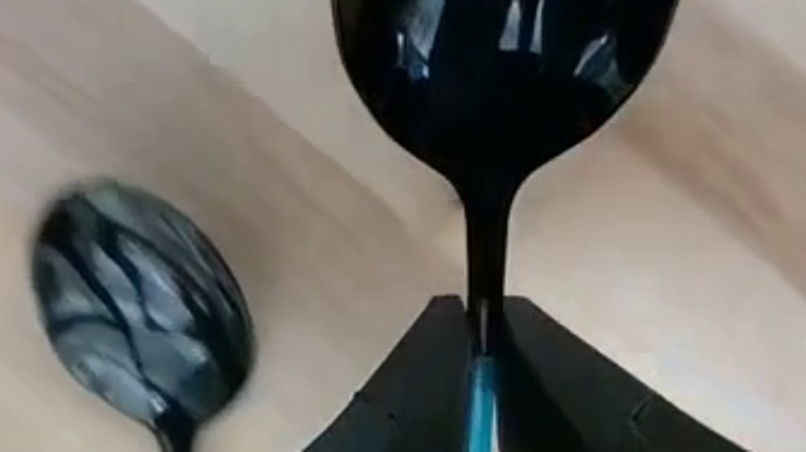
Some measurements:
Do you know how wide the dark spoon @ 145,313 is?
0.043 meters
Depth of the dark spoon @ 145,313 from the viewer?
0.121 meters
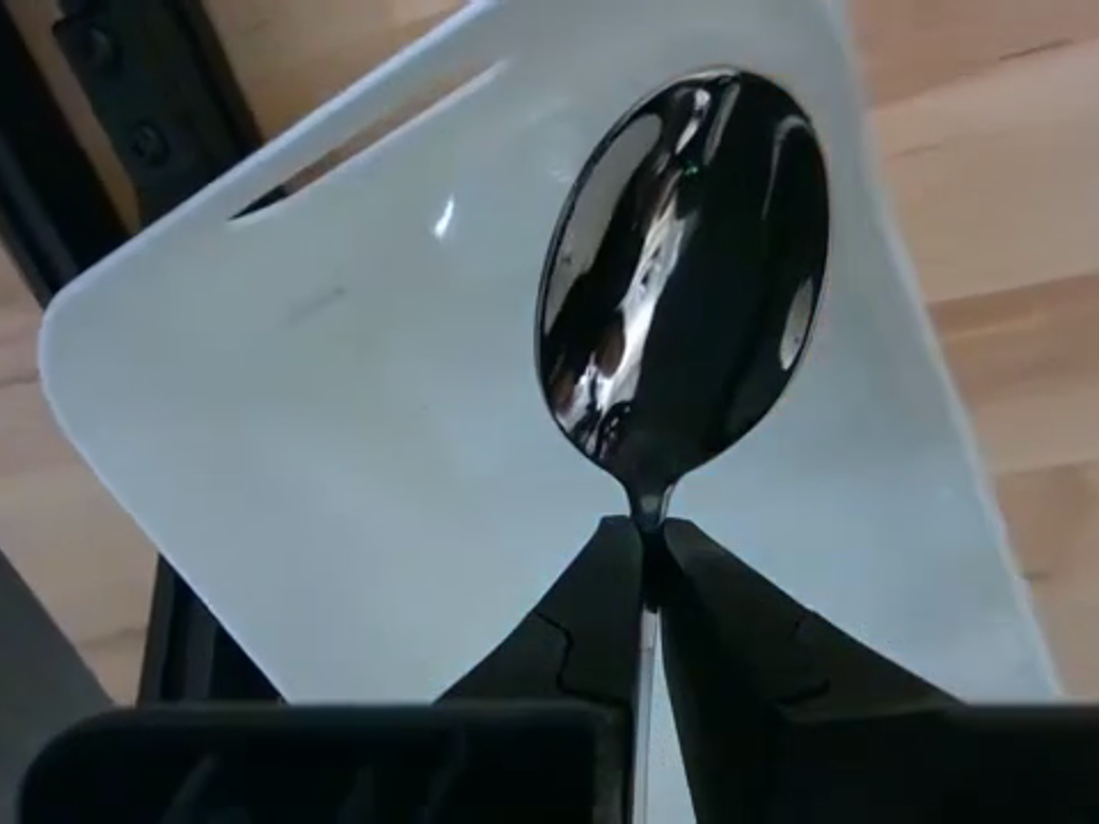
Do you know how wide the spoon @ 690,248 is?
0.036 meters
Depth of the spoon @ 690,248 from the viewer?
0.094 meters
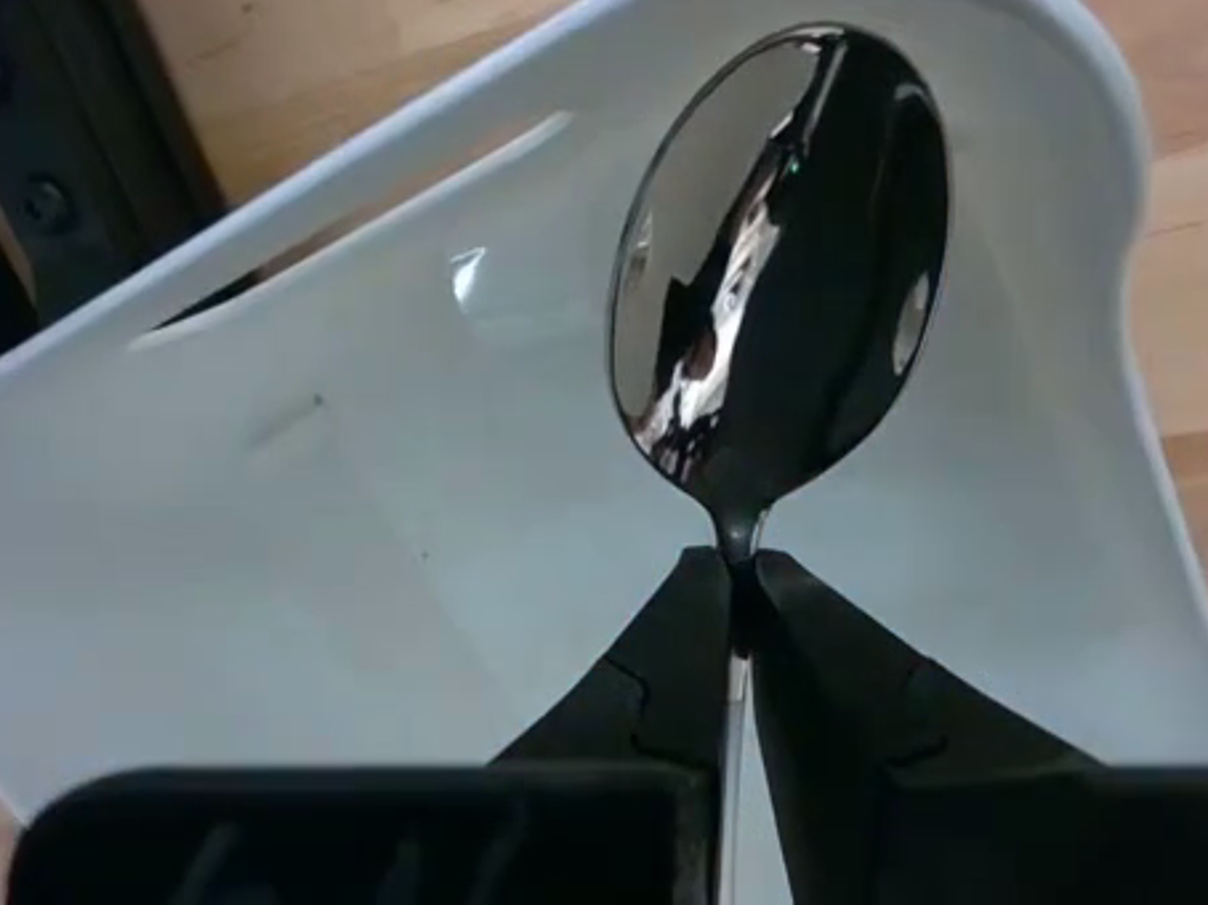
Depth of the spoon @ 786,238 from the viewer?
0.093 meters
